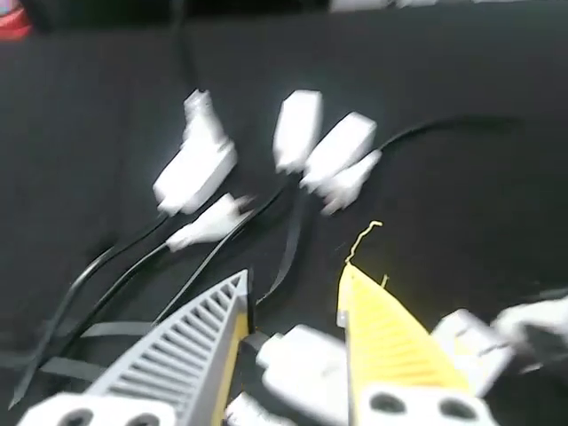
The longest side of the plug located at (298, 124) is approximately 59 mm.
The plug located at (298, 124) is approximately 28 mm in width.
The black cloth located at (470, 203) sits 260 mm from the camera.
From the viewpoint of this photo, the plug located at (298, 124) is 265 mm away.
